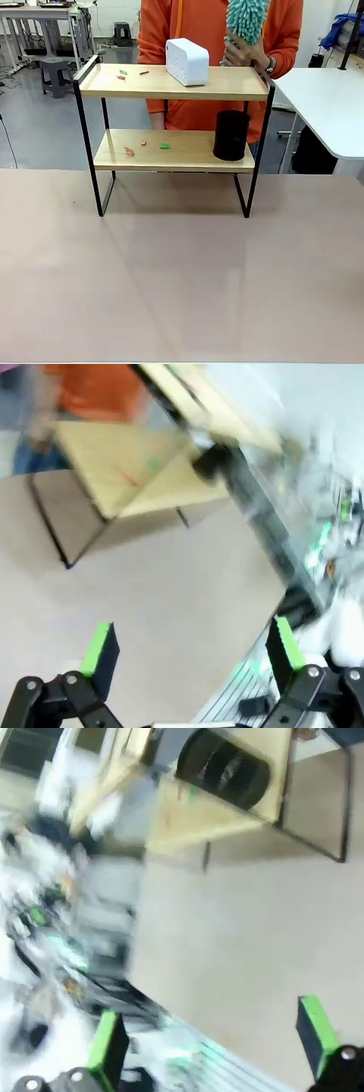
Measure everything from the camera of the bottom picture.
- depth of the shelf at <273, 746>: 15.9 inches
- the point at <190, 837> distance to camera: 23.0 inches
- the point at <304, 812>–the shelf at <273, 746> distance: 8.6 inches
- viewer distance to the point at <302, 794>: 23.6 inches
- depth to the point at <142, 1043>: 34.8 inches
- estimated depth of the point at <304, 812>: 23.2 inches
